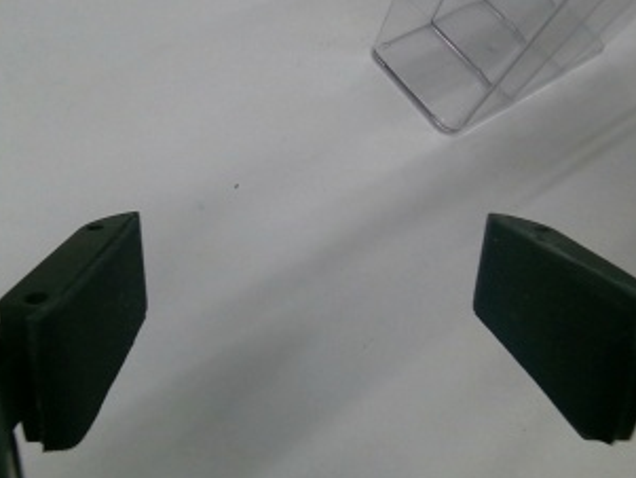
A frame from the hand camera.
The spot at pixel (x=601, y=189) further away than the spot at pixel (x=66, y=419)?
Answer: yes
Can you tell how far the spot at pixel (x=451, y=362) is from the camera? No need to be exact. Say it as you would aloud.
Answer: seventeen centimetres
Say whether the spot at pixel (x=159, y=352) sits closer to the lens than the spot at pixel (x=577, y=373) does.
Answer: no
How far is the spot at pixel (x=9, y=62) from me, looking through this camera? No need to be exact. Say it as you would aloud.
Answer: eighteen centimetres
